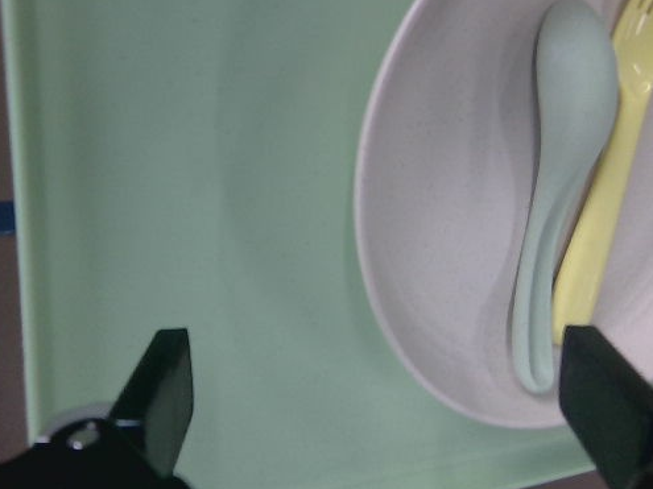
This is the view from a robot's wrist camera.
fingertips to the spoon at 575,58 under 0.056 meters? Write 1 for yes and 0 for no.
0
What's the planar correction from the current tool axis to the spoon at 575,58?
right by 0.072 meters, then up by 0.073 meters
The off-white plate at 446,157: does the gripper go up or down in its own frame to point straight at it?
up
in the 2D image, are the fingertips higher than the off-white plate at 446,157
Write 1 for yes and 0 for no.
0
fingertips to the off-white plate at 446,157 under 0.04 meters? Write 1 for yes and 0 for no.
0
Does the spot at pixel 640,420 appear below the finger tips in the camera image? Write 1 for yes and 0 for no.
1
